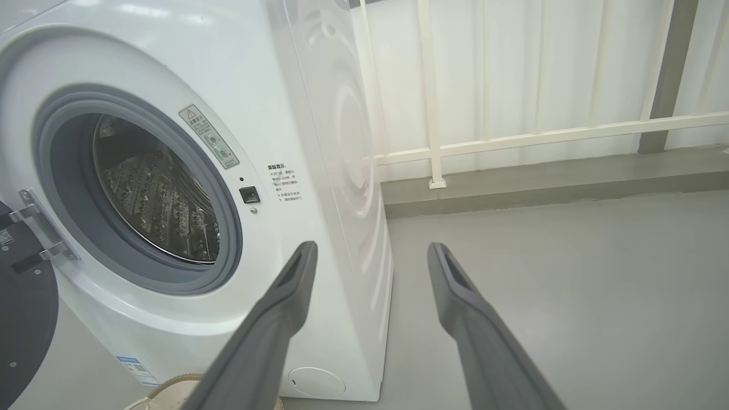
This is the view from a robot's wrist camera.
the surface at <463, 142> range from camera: 1.20 meters
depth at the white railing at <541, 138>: 1.09 meters
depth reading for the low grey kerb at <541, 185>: 1.07 meters
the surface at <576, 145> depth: 1.19 meters
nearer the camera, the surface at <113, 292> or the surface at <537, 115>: the surface at <113, 292>
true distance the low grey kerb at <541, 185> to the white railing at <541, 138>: 0.20 meters
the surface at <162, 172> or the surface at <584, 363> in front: the surface at <584, 363>
